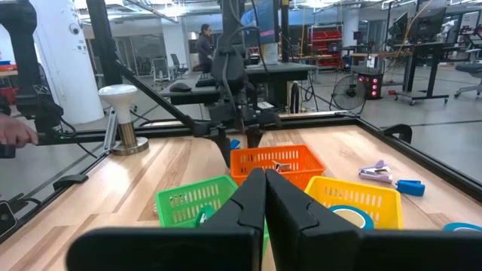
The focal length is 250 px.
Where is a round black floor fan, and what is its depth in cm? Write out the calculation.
Location: (349, 94)
Endpoints: (333, 91), (365, 95)
Size in the image = √((365 - 333)² + (95 - 91)²) = 32 px
Actual size ≈ 47.1 cm
Distance from the camera = focal length · actual size / size in the image = 250 · 47.1 / 32 = 368.0 cm
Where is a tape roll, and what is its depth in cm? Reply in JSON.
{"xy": [350, 213], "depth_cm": 33.1}
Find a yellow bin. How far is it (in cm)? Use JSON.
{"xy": [377, 199], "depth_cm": 32.8}
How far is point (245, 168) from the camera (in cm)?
48.7
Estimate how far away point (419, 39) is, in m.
3.33
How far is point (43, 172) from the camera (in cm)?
224.1
